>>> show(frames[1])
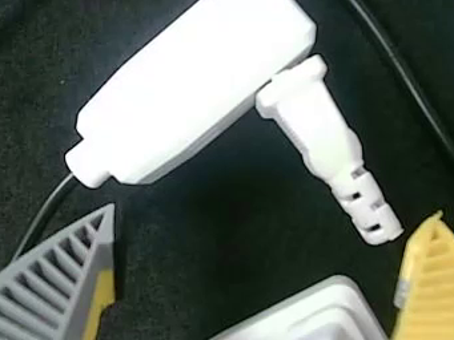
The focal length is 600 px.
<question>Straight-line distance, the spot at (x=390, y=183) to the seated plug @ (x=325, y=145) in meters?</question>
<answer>0.022m</answer>
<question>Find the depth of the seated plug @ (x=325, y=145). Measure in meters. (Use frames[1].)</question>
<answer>0.121m</answer>
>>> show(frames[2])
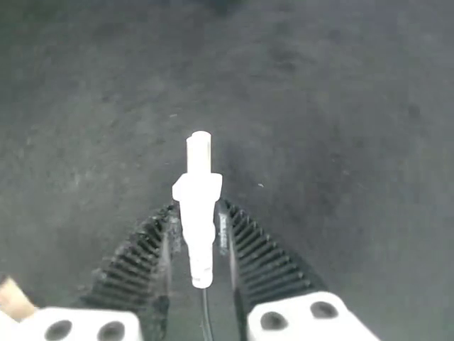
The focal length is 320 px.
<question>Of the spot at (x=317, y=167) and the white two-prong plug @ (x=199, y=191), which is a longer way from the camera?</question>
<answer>The spot at (x=317, y=167)</answer>
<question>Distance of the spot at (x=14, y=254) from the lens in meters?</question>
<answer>0.154m</answer>
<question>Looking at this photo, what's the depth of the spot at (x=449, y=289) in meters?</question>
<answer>0.219m</answer>
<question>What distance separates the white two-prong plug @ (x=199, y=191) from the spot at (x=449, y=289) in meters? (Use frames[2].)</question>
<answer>0.206m</answer>
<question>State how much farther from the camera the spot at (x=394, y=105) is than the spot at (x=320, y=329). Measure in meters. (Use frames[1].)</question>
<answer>0.022m</answer>
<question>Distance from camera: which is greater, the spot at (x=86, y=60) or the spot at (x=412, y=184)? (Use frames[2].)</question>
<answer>The spot at (x=412, y=184)</answer>
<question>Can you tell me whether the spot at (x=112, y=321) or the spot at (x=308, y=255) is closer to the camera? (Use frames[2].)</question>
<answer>The spot at (x=112, y=321)</answer>
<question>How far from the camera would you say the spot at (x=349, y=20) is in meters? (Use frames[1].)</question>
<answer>0.137m</answer>
